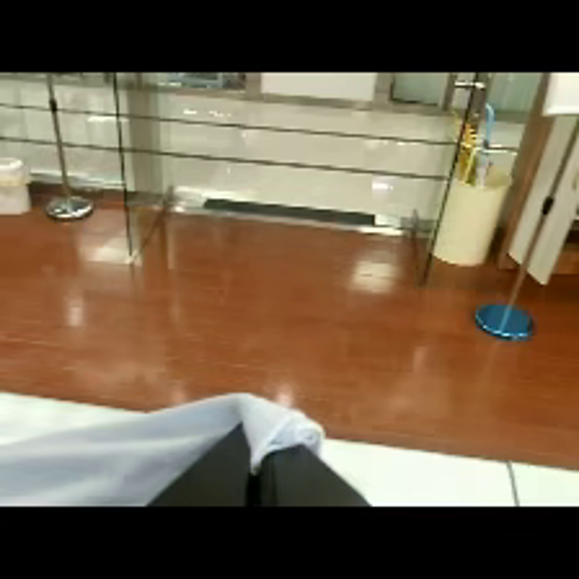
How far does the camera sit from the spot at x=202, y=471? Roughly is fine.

Estimated at 15 centimetres.

